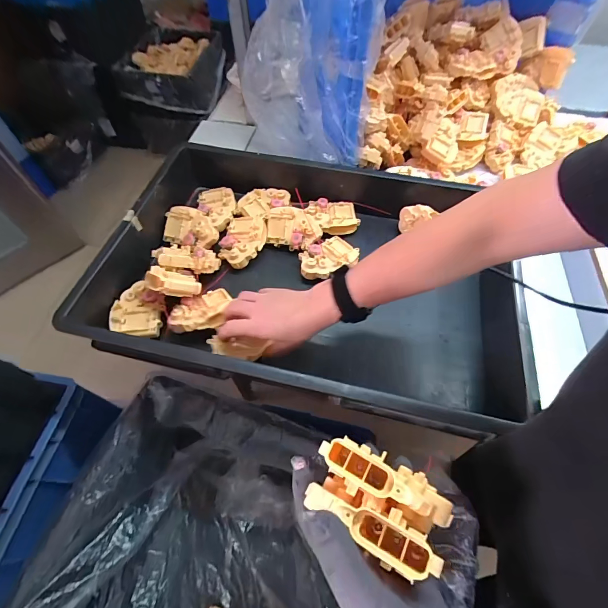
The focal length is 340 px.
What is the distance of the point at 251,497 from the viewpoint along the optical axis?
0.611 m

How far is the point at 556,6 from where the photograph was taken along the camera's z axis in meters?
0.692

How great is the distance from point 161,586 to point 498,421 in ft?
2.051

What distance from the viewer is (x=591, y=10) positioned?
65.9 centimetres

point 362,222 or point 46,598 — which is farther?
point 362,222

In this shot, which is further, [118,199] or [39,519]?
[118,199]

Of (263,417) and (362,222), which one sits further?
(362,222)

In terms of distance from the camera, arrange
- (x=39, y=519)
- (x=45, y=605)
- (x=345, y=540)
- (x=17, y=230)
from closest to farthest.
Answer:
(x=345, y=540) < (x=45, y=605) < (x=39, y=519) < (x=17, y=230)

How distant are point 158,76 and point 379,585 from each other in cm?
224.3

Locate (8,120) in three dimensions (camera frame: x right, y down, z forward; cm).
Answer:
(-181.4, -112.9, 206.0)

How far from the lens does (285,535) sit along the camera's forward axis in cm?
60.9

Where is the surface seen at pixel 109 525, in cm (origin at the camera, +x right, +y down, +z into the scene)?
(-29.7, 33.8, 51.2)

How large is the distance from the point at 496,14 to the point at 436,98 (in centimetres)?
27.1

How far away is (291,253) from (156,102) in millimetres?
1798

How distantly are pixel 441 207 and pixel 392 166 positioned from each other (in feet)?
0.435

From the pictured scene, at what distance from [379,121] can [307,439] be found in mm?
592

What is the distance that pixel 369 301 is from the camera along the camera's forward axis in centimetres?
38.6

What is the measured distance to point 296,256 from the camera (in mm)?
607

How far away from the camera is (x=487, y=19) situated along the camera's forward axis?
2.401ft

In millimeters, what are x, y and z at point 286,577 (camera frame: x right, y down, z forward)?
(-31, 473, 580)

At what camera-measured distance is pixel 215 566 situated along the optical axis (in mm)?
605

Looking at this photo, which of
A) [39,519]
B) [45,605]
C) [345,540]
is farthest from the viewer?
[39,519]

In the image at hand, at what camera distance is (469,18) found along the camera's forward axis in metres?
0.731
